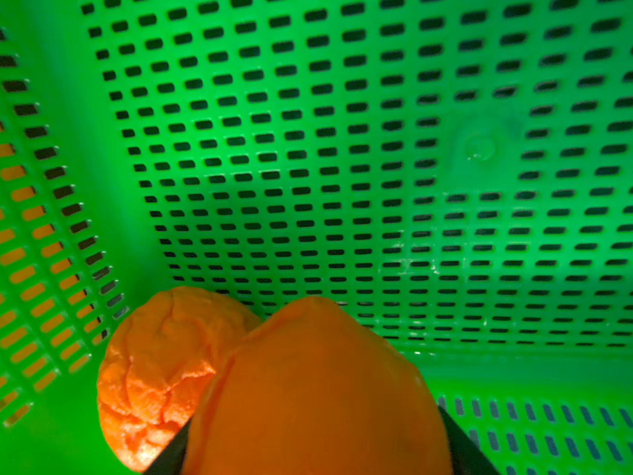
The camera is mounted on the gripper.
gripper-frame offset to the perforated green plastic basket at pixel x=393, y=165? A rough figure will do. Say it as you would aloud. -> right three centimetres, up six centimetres and forward seven centimetres
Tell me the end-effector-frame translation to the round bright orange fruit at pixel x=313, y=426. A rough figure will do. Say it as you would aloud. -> right zero centimetres, up three centimetres and back two centimetres
